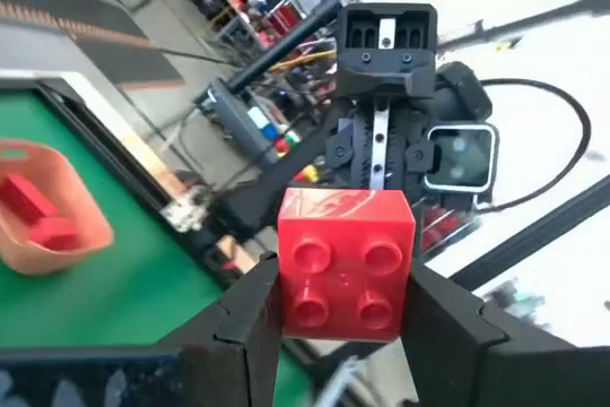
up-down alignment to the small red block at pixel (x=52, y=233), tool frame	10.7 centimeters down
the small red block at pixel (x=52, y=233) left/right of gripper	left
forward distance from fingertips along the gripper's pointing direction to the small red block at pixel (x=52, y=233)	26.4 centimeters
